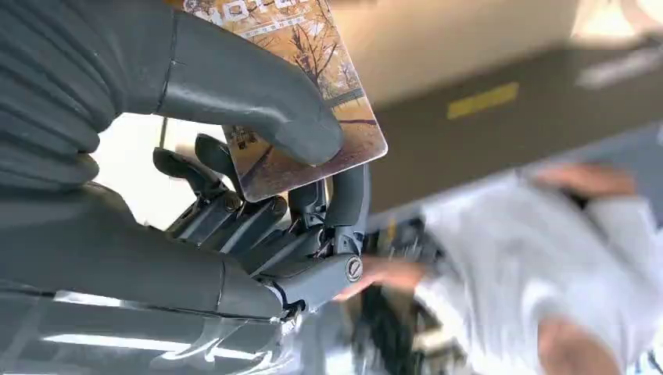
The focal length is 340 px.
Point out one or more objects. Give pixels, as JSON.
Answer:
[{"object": "autumn-printed card", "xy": [350, 140]}]

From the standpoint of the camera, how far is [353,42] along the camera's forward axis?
0.387 meters

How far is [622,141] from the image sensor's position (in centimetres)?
23.7
